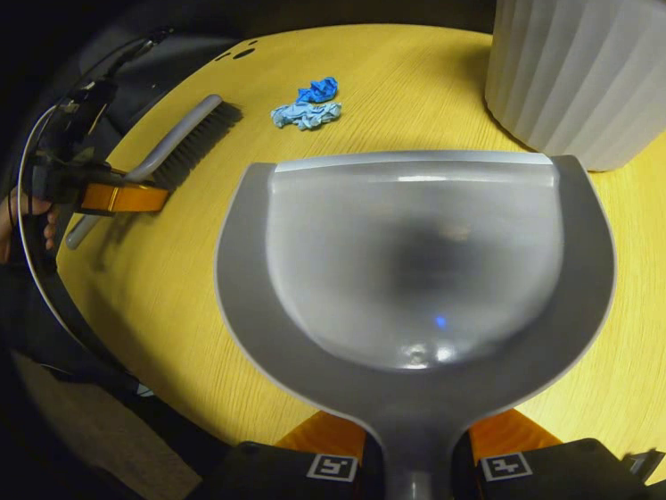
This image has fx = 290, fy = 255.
Between pixel (332, 211) and pixel (219, 116), the lens is nearest to pixel (332, 211).
From the camera's viewpoint, the farther of pixel (221, 105) and pixel (606, 113) is pixel (221, 105).
Along the camera's viewing axis, pixel (415, 131) is 25.1 cm out.
Along the camera's viewing axis, pixel (381, 373) is 13.6 cm out.
The distance between the lens and pixel (190, 237) is 27.6 cm.
Measured point to point, pixel (221, 105) and pixel (381, 373) are 37.8 cm apart.
Pixel (415, 131) and pixel (219, 116) are 25.2 cm apart.
